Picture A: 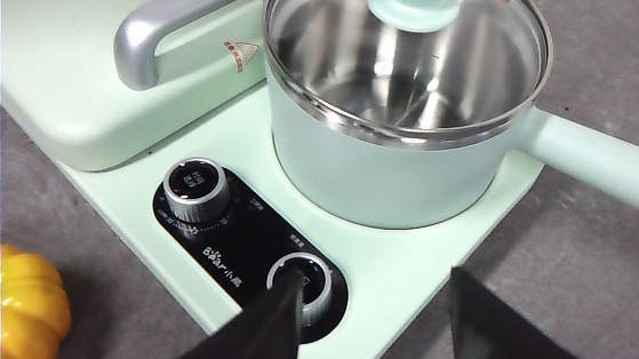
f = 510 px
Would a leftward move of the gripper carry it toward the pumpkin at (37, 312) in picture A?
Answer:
Yes.
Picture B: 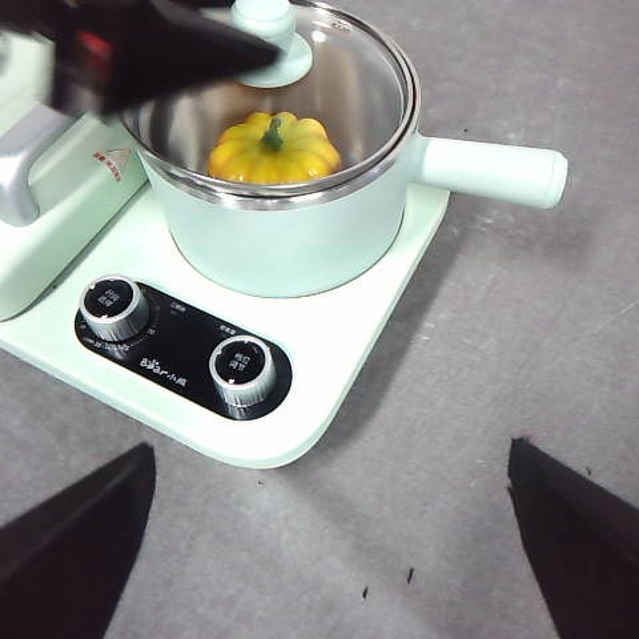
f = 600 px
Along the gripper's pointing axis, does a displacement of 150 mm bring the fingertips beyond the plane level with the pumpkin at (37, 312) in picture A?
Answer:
Yes.
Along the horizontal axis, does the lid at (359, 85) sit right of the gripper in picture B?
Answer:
Yes.
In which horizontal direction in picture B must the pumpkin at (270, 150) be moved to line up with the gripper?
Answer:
right
